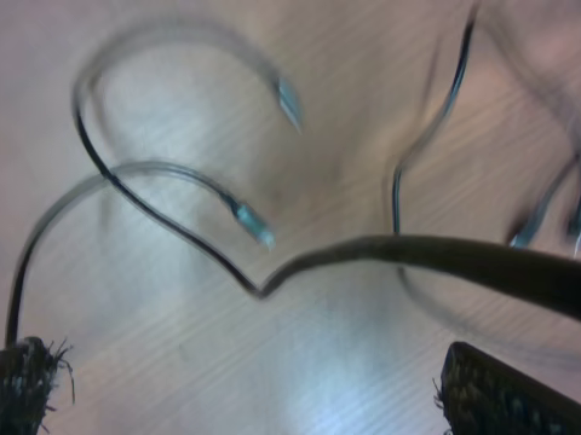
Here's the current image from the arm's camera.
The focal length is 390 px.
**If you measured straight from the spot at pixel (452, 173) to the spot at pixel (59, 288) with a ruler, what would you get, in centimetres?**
32.4 centimetres

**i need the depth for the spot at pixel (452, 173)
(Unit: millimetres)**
326 millimetres

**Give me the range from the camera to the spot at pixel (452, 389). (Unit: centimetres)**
9.5 centimetres

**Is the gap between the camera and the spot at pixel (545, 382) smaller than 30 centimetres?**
no

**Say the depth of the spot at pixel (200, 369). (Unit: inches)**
12.6 inches

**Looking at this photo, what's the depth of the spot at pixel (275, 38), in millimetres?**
289 millimetres

